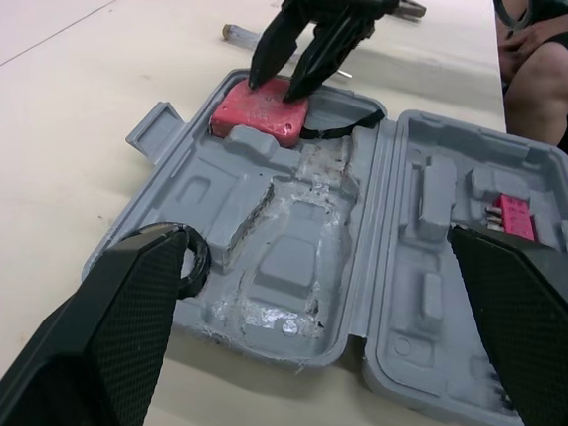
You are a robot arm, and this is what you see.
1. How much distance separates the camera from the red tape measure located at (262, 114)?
approx. 25.8 cm
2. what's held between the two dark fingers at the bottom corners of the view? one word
Nothing
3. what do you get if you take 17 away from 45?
It's 28
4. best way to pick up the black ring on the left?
Pinch it lightly across its rim, with one finger through the hole.
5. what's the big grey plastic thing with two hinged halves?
It's an open tool case with molded compartments.
